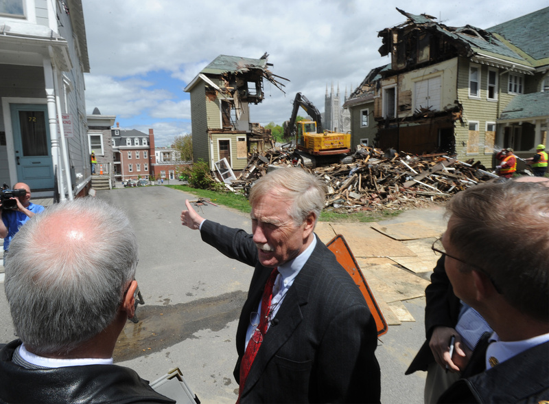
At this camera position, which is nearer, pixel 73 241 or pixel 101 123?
pixel 73 241

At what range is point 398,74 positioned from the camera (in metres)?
23.2

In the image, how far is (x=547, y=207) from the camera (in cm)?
105

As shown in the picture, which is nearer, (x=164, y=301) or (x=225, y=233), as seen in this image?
(x=225, y=233)

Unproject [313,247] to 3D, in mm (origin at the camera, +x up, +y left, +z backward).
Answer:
(-279, -241, -1925)

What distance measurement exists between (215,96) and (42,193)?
16991mm

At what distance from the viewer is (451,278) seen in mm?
1306

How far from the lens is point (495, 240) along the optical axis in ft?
3.52

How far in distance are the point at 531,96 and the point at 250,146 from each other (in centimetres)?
2077

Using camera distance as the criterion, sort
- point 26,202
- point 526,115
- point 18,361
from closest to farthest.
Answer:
1. point 18,361
2. point 26,202
3. point 526,115

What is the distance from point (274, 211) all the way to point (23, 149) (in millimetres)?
11008

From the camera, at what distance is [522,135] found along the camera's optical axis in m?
22.9

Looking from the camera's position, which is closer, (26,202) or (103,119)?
(26,202)

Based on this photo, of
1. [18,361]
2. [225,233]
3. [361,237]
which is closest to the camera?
[18,361]

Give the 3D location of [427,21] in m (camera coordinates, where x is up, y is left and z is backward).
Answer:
(12.07, -10.23, -20.80)

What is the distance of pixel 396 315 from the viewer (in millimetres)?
4328

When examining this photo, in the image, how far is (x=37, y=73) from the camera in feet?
30.8

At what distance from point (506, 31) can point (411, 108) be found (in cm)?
1203

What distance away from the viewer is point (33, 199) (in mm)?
8914

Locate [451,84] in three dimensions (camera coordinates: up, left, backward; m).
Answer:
(7.45, -11.23, -19.64)

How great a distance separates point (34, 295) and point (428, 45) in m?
25.2

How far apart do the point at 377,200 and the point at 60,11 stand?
1283 cm

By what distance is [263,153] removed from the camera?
22.0 metres
